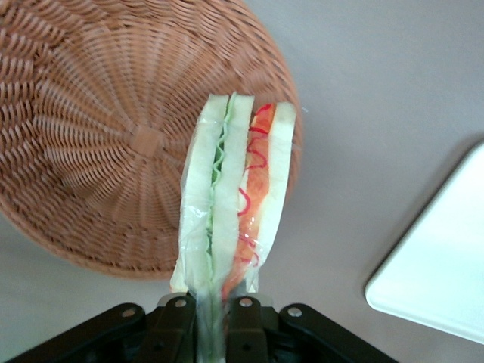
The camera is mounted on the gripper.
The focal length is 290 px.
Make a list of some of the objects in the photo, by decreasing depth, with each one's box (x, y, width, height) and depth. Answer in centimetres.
1. white tray: [366, 144, 118, 200], 39.8 cm
2. brown wicker basket: [0, 0, 299, 278], 28.4 cm

